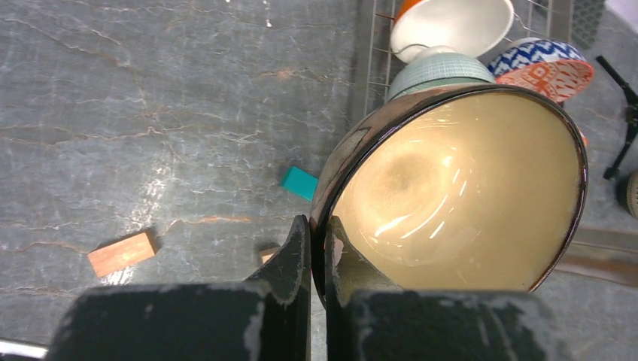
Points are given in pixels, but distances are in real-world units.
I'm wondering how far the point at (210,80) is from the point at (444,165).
Somewhere around 264 millimetres.

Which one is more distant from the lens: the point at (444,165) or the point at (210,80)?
The point at (210,80), it's more distant.

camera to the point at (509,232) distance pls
Estimated at 177 millimetres.

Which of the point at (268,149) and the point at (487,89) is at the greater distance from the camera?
The point at (268,149) lies farther out.

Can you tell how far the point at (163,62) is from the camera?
Its depth is about 326 millimetres.

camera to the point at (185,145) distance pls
About 334 millimetres.

